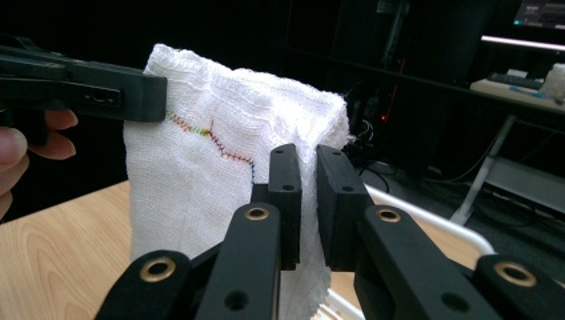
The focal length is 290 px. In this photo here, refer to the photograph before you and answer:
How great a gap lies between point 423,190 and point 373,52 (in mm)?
920

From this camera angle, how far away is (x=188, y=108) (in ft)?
0.475

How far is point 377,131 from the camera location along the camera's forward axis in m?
1.963

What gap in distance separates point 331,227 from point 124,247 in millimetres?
403

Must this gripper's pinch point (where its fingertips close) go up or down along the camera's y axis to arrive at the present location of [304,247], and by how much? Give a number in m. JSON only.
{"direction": "down", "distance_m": 0.020}

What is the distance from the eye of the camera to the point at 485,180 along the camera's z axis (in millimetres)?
1468

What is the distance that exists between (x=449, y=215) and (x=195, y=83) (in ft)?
5.835

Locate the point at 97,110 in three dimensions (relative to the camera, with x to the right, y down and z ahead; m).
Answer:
(-0.090, -0.024, 0.141)

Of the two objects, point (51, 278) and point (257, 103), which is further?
point (51, 278)

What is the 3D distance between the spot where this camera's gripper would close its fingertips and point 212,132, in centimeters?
5.1

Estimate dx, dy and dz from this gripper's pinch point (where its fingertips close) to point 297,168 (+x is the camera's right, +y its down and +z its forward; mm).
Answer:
(-4, -4, -24)

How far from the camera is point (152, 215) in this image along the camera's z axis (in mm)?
150

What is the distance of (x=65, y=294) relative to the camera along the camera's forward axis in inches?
12.79

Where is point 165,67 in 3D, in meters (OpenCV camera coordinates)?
(-0.059, -0.047, 0.148)

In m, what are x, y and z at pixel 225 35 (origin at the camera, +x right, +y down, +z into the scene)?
(-0.247, -0.548, 1.273)

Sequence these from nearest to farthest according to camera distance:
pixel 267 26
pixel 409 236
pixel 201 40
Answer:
1. pixel 409 236
2. pixel 201 40
3. pixel 267 26

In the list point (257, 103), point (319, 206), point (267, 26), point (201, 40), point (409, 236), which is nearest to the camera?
point (409, 236)

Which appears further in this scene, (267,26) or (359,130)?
(359,130)

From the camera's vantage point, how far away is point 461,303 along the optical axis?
47 millimetres

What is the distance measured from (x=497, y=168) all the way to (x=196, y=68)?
1.682 metres

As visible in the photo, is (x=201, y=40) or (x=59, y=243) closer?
(x=59, y=243)

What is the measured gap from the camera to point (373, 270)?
2.73 inches

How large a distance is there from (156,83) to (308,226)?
4.01 inches

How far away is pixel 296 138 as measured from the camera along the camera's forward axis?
0.363 feet

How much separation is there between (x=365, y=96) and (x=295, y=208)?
189.2 centimetres

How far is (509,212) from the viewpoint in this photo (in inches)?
65.96

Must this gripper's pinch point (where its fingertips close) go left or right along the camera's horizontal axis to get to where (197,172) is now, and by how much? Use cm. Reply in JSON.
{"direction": "left", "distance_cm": 4.8}
